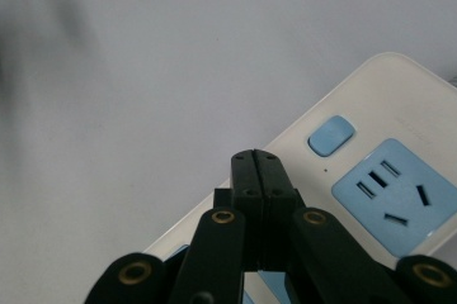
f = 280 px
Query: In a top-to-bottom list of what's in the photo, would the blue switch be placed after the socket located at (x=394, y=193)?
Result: no
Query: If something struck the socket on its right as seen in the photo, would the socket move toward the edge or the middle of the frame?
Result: the middle
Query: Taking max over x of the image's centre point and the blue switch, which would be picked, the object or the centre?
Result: the object
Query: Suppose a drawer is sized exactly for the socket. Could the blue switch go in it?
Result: yes
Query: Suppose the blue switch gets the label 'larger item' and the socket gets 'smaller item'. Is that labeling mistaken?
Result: yes
